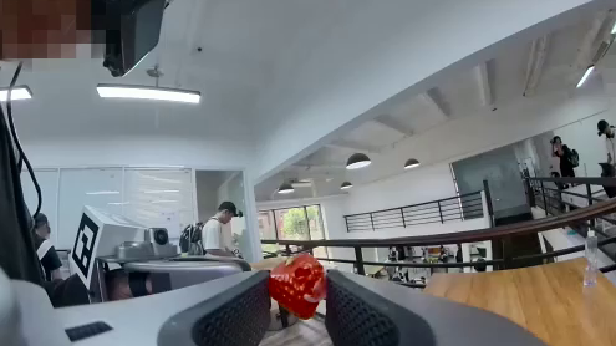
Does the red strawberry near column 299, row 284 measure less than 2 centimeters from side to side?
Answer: no
